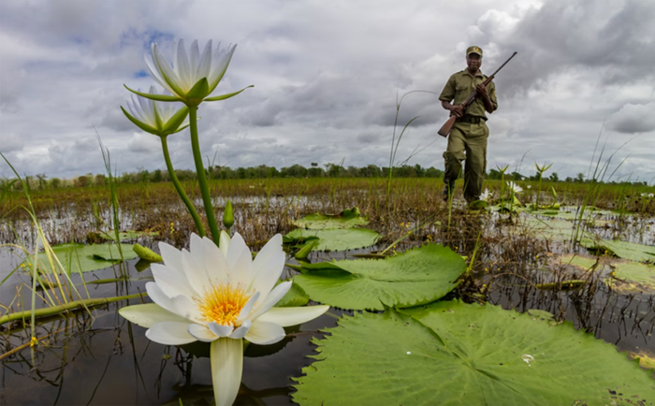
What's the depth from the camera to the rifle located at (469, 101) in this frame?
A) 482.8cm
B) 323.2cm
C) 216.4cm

B) 323.2cm

